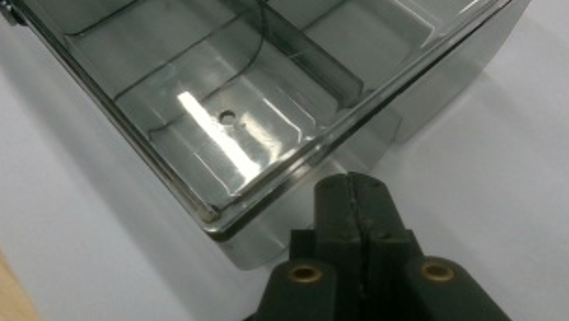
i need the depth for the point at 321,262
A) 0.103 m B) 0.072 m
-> B
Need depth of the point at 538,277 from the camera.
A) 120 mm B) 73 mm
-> A
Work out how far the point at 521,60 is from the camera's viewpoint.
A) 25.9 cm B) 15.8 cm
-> B
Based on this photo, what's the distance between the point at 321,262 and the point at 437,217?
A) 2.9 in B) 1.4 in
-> A
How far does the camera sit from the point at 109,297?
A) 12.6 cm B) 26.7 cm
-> A
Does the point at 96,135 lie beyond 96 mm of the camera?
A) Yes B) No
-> A
